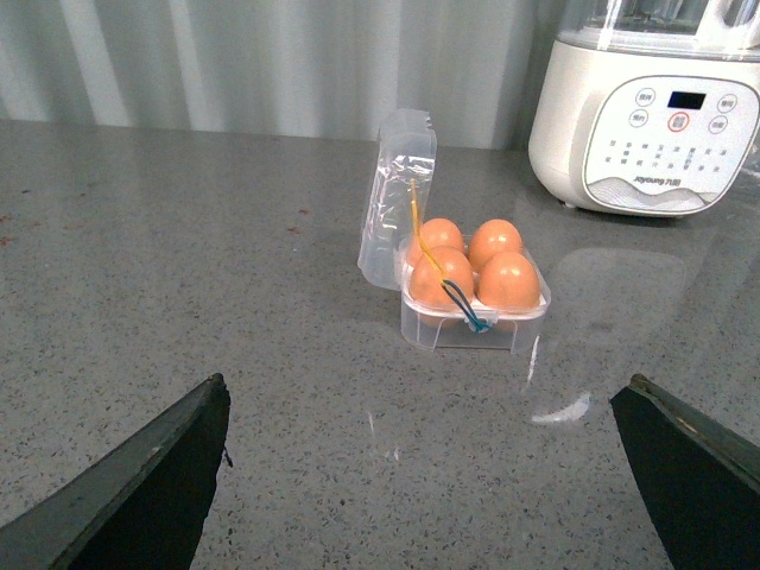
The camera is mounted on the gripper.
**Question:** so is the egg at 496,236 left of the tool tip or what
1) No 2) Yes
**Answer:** 1

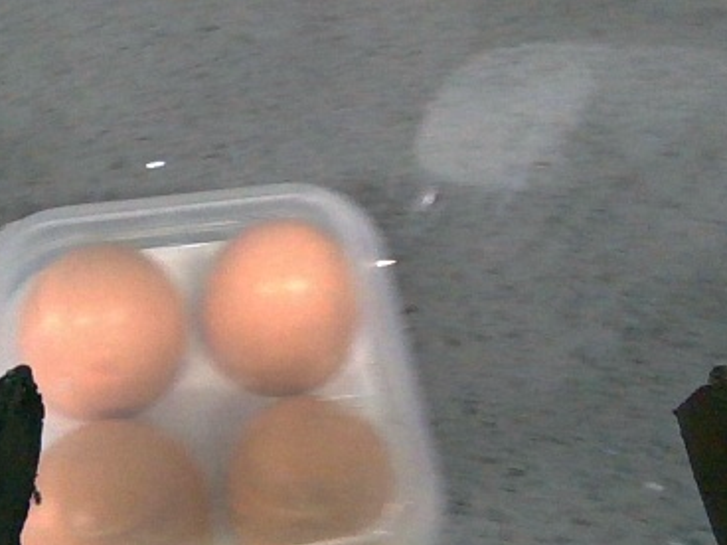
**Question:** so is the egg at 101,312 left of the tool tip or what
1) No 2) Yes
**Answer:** 2

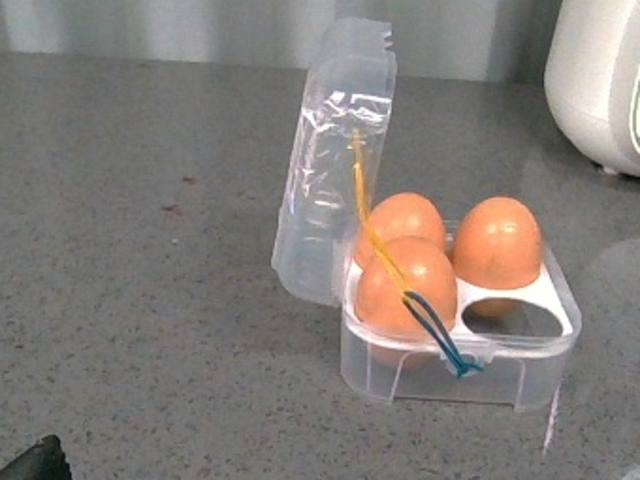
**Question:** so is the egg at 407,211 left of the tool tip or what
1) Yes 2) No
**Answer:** 2

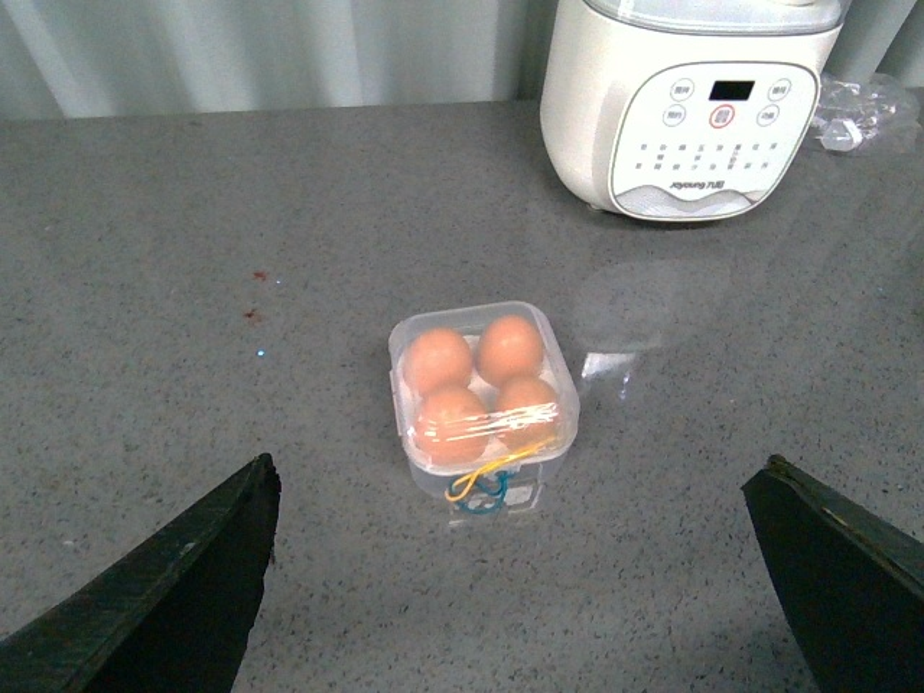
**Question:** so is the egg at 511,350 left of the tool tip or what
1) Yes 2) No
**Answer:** 2

